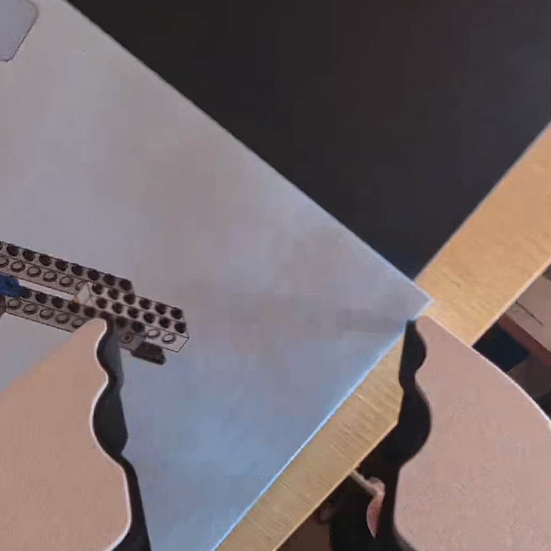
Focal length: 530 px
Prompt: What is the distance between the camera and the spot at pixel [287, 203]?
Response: 15.7 cm.

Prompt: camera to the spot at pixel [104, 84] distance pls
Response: 15.7 cm.

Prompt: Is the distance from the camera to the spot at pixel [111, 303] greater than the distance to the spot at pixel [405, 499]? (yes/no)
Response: Yes.

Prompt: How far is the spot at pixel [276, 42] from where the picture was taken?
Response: 15.5 cm.

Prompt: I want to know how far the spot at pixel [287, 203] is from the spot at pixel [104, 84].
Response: 6.1 cm.

